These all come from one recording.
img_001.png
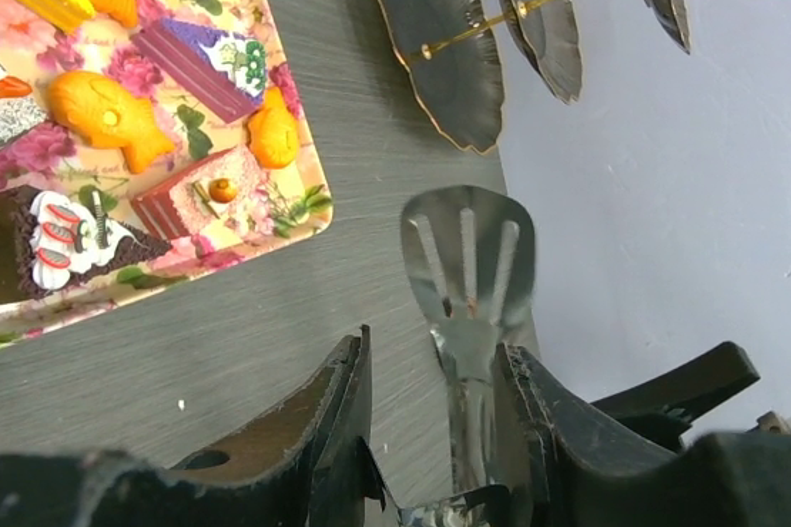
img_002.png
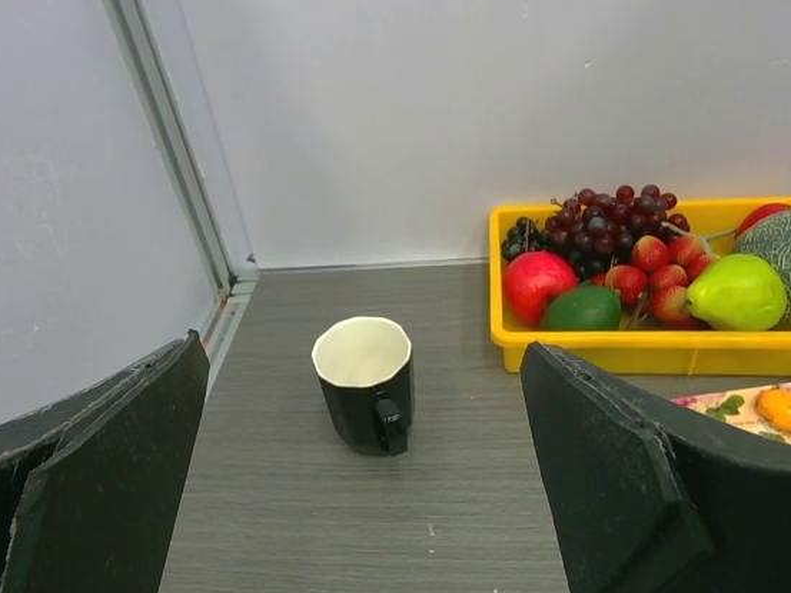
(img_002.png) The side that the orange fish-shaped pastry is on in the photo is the right.
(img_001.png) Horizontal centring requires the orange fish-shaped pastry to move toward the right.
